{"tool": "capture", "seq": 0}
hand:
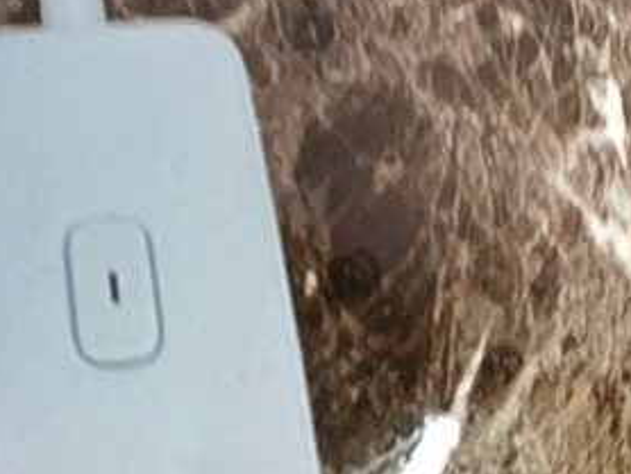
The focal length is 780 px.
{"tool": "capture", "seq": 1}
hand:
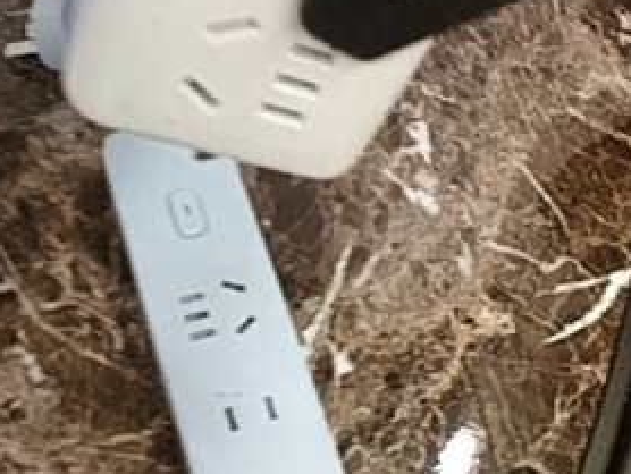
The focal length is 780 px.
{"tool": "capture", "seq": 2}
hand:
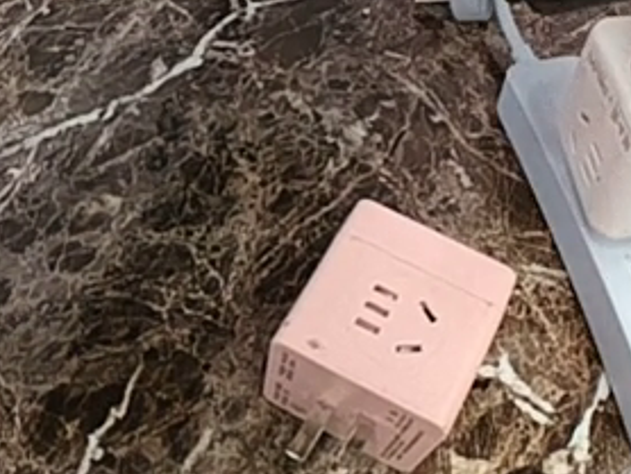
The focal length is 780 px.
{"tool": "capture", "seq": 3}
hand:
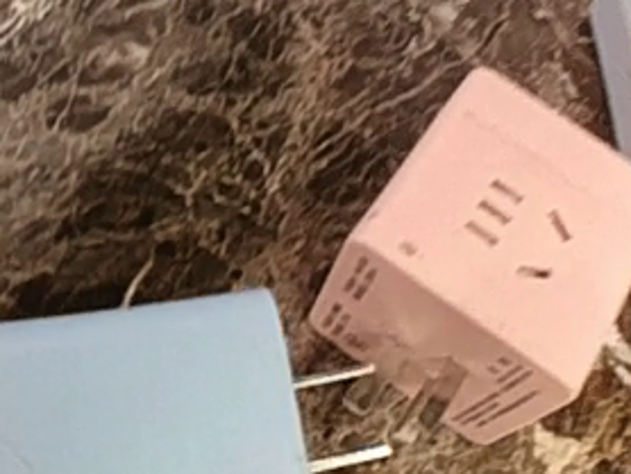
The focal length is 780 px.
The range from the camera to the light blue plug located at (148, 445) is 0.10 m.
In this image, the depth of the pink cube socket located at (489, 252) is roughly 0.16 m.
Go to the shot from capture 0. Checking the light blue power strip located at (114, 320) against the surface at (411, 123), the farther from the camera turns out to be the surface at (411, 123).
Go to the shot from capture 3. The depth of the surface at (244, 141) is 0.23 m.
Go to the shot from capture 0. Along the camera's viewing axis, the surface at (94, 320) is 0.09 m out.
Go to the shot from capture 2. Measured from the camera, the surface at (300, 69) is 0.36 m away.
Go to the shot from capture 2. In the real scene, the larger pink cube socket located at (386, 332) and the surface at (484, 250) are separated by 0.10 m, point to point.
